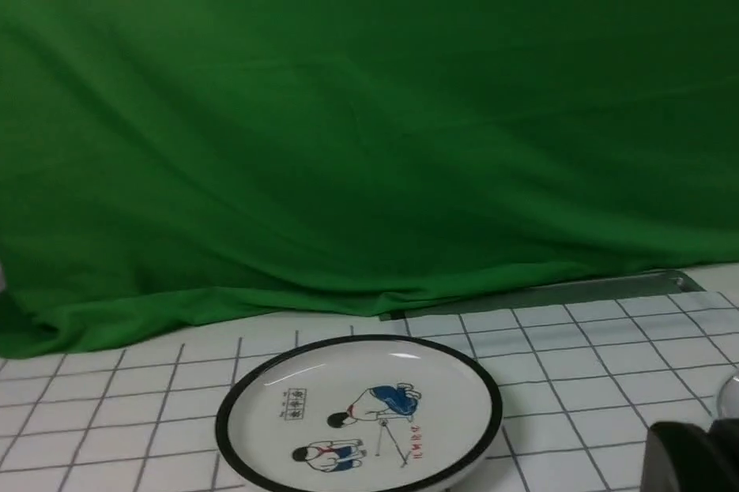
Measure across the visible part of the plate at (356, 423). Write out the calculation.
Real span ≈ 18.1 cm
Edge pixels: (216, 437), (501, 411)
Span in pixels = √((501 - 216)² + (437 - 411)²) = 286 px
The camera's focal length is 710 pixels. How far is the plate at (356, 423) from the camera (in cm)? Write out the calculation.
Depth = focal length · real span / span in pixels = 710 · 18.1 / 286 = 44.9 cm
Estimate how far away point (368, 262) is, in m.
0.649
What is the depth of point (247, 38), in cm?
56.5
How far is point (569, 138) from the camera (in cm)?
64.2
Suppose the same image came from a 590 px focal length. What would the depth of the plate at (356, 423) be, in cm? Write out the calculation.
Depth = focal length · real span / span in pixels = 590 · 18.1 / 286 = 37.3 cm
